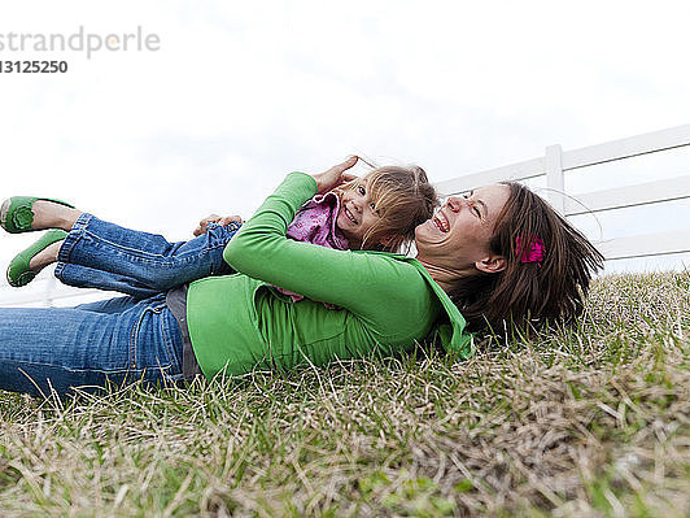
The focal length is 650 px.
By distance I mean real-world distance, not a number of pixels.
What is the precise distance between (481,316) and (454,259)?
0.83 ft

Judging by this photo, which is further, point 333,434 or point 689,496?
point 333,434

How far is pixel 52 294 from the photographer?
11382mm

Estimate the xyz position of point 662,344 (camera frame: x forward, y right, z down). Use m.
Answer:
(1.85, 0.91, 0.25)

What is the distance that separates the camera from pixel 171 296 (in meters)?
2.51

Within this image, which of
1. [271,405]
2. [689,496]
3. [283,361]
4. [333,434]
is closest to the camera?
[689,496]

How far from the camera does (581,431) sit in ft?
4.61

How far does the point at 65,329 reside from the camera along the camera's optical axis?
2.37 meters

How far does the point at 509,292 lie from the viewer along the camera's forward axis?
2.44m

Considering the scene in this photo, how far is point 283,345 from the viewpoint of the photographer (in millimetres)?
2350

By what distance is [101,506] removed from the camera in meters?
1.30

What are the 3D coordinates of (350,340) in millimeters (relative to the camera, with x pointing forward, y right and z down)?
(2328, 21, 291)

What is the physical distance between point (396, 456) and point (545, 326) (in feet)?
4.08

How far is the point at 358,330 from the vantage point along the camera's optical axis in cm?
232

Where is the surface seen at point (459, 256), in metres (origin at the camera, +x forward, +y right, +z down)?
(2.42, 0.43, -0.01)

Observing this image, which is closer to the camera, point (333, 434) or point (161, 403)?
point (333, 434)

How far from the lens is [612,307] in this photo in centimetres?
293

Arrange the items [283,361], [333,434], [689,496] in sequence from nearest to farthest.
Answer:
[689,496] → [333,434] → [283,361]

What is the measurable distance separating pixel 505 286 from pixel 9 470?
66.6 inches

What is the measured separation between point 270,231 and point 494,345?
3.07ft

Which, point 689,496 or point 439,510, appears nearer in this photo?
point 689,496

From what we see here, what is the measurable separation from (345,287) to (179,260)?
2.60 ft

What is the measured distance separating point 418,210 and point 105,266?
4.34ft
